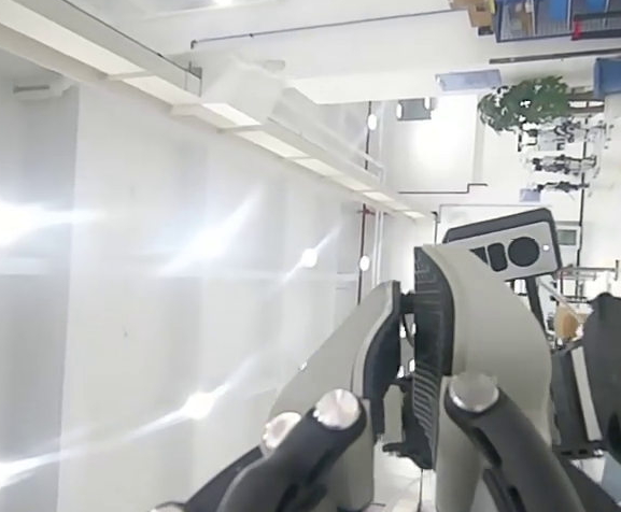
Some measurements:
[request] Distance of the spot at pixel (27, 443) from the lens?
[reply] 4.34 m
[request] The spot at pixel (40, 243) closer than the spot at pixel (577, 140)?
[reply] yes
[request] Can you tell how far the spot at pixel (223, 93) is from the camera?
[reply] 5.48 m
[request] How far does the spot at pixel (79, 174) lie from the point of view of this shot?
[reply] 4.67 m
